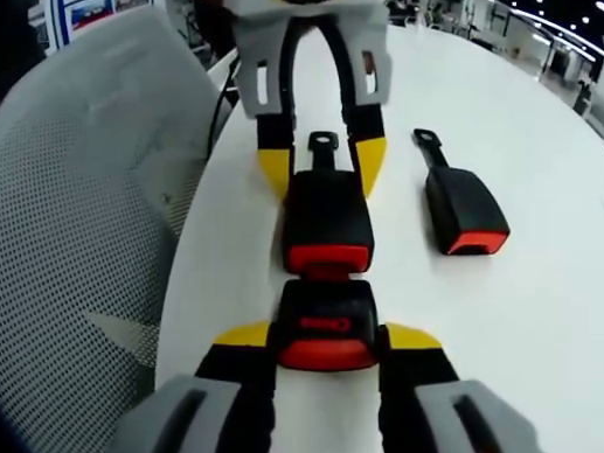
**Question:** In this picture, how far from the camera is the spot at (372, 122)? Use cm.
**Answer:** 14.3 cm

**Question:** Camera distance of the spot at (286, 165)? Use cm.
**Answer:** 15.9 cm

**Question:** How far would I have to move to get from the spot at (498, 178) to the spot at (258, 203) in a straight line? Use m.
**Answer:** 0.239 m

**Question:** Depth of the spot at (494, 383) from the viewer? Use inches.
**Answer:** 3.7 in

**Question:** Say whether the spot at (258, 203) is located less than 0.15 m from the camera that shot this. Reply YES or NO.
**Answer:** NO

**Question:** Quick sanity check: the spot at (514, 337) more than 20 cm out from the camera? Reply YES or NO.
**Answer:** NO

